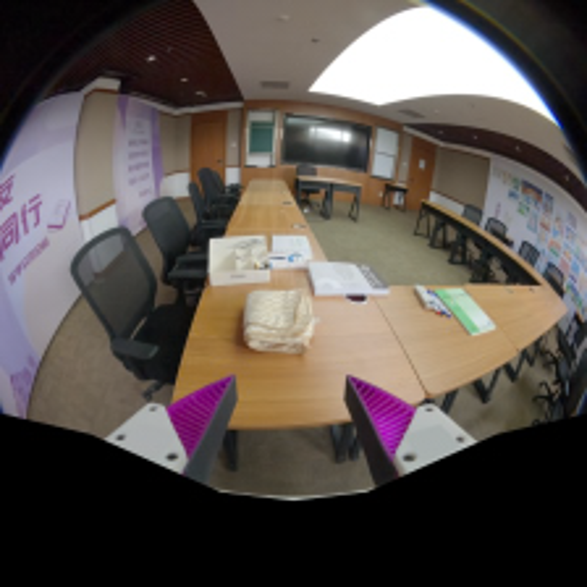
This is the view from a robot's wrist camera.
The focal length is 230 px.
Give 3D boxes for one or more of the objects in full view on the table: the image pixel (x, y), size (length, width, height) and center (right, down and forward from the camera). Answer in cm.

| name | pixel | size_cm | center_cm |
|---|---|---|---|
| folded beige cloth | [273, 321] | [17.8, 16.5, 6.5] | [-4.1, 7.5, 60.1] |

